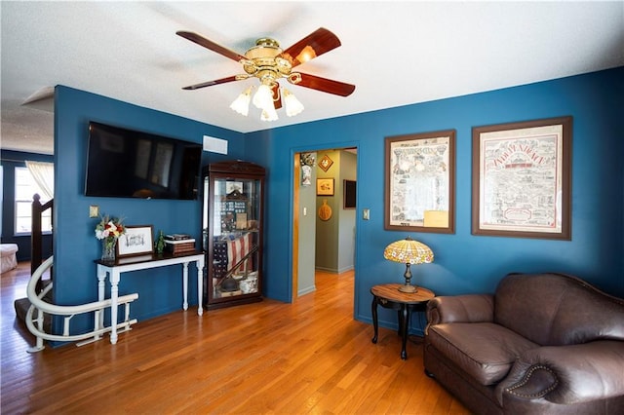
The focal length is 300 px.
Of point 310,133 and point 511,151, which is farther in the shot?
point 310,133

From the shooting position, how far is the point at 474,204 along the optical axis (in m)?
2.78

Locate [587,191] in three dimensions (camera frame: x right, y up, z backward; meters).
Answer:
(2.17, 0.13, -2.35)

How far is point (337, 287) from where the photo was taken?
15.9 feet

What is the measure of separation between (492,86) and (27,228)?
29.7 feet

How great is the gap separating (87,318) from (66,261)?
601 mm

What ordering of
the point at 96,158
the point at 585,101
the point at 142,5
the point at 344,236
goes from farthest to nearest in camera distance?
1. the point at 344,236
2. the point at 96,158
3. the point at 585,101
4. the point at 142,5

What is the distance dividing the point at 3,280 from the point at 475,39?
7321mm

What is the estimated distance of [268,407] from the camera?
1954mm

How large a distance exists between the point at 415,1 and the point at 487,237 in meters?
2.09

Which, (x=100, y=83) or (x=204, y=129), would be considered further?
(x=204, y=129)

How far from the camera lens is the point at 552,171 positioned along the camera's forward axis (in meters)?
2.47

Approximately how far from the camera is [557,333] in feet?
6.31

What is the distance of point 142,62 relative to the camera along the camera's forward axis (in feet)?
7.37

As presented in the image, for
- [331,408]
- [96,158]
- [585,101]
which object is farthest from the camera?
[96,158]

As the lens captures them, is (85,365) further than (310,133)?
No

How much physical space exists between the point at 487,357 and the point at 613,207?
1.59 metres

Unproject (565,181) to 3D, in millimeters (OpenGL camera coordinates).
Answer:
(2047, 209, -2420)

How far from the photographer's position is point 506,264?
2646 millimetres

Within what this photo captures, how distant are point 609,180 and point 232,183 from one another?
3.77m

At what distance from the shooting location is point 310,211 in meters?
4.62

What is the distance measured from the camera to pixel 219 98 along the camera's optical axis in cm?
304

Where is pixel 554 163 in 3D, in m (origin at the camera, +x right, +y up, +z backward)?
(2.00, 0.37, -2.46)
